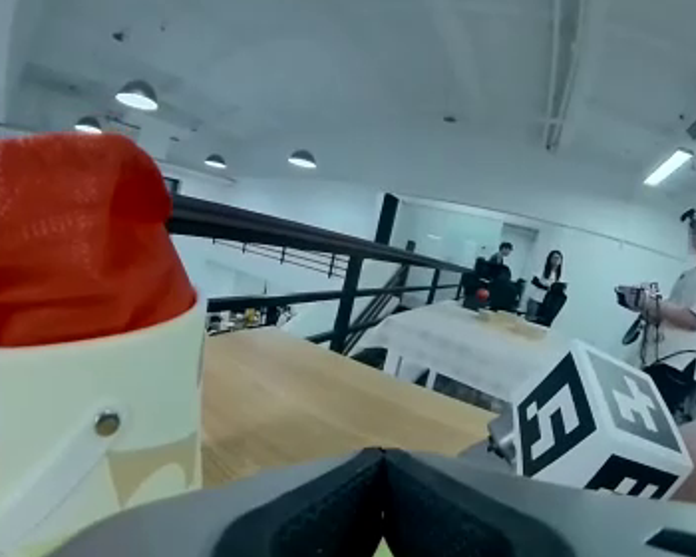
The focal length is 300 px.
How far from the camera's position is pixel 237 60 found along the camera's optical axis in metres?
3.646

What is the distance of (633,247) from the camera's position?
3.648 metres

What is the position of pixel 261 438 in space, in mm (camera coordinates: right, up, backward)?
(-106, -188, -324)

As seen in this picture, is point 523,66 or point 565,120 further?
point 565,120

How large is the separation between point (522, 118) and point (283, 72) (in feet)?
11.413

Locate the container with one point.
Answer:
(42, 394)

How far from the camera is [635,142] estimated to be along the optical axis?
2.924 metres

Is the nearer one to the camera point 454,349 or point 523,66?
point 454,349

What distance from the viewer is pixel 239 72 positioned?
3.938 metres

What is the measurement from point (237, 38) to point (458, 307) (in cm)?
407.4

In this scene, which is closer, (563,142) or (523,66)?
(523,66)

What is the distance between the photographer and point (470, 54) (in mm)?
2836

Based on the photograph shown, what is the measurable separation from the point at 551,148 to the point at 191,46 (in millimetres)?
5507

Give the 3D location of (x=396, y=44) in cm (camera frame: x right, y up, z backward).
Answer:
(50.1, 270.7, -298.2)

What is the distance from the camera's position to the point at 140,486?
106 millimetres

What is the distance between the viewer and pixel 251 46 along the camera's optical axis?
10.951ft

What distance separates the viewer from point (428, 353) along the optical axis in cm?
102.1

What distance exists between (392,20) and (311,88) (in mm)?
1902
